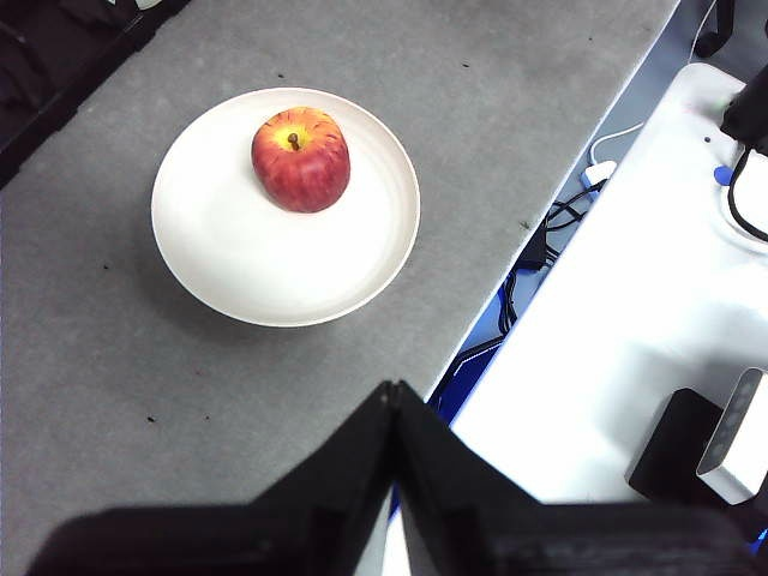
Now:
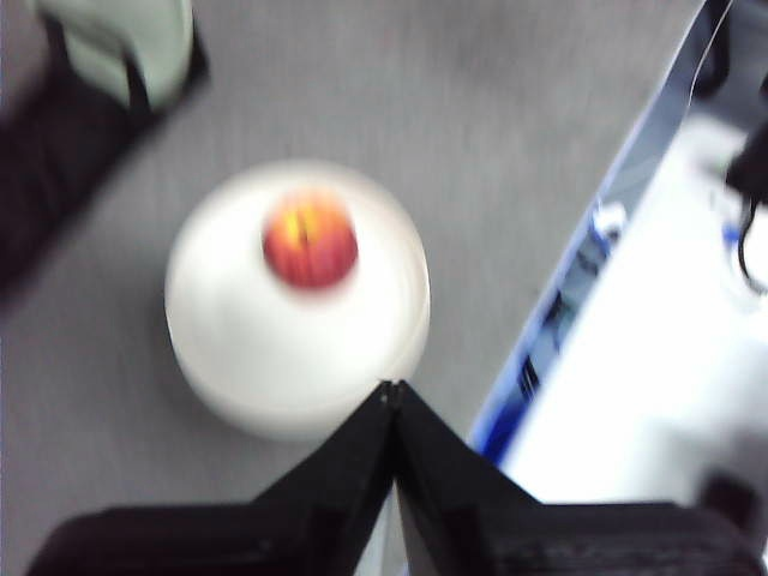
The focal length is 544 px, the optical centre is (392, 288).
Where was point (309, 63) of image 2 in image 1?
out of view
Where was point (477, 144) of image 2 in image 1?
[475, 74]
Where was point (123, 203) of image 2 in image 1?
[109, 114]
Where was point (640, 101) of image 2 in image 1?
[642, 39]
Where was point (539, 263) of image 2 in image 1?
[530, 196]
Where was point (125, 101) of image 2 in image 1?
[114, 8]
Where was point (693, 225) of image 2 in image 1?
[686, 166]
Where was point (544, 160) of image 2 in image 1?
[542, 93]
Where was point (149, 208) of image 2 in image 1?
[136, 120]
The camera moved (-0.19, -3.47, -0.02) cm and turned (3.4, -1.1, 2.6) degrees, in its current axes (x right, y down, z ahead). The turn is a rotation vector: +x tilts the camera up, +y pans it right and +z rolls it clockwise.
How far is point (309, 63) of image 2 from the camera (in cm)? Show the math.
Same point in image 1: out of view, so can't triangulate
Depth by eye ≈ 54.4 cm
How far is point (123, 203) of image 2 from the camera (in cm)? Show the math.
Same point in image 1: (109, 114)
Lens distortion: small
Corrected for the turn = (109, 114) rotated by (-3.4, 1.1, -2.6) degrees = (120, 163)
Shift in y = 163 - 203 = -40 px
Pixels from centre = 163 - 288 = -125 px
Depth = (focal length × move down - pixels from centre × move ahead) / shift = (544 × (-3.47) - (-125) × (-0.02)) / (-40) = (-1887.68 - 2.5) / (-40) = -1890.18 / (-40) = 47.3 cm
